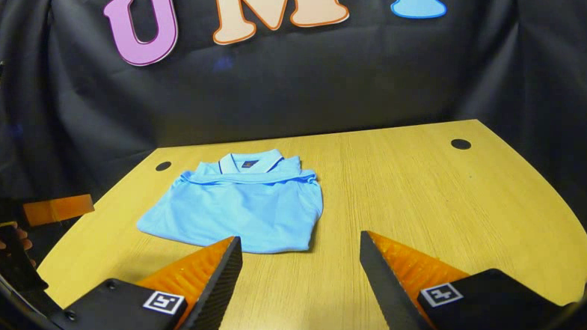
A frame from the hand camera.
Q1. Find the depth of the black cloth wall seen at <299, 78>.
A1. 59 cm.

Q2. At what distance from the camera does the spot at <223, 167> appear?
A2. 60 cm.

Q3. So how far away from us is the spot at <211, 216> in this picture?
A3. 43 cm.

Q4. The spot at <343, 43> further away than the spot at <120, 261>?
A4. Yep.

Q5. Depth to the spot at <295, 182>, please.
A5. 48 cm.

